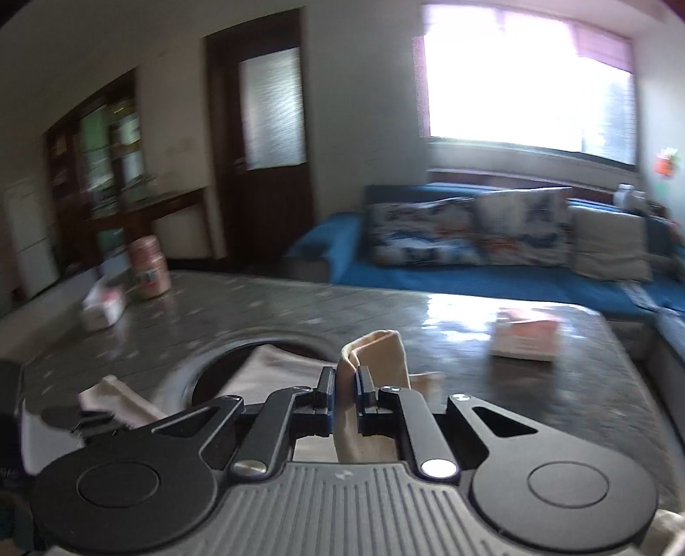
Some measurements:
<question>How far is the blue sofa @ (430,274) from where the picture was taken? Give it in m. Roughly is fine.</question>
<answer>1.6 m</answer>
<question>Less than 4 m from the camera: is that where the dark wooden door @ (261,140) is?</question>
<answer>Yes</answer>
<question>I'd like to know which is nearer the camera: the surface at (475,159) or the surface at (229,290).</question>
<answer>The surface at (229,290)</answer>
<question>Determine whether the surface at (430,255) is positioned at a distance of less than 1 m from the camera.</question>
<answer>No</answer>
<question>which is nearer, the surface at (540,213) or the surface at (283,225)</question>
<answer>The surface at (540,213)</answer>
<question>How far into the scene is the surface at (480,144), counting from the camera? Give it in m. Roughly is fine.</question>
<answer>2.3 m</answer>
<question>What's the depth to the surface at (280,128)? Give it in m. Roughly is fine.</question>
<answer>2.4 m</answer>
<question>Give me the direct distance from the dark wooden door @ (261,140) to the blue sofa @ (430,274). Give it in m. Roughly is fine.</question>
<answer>1.8 m</answer>
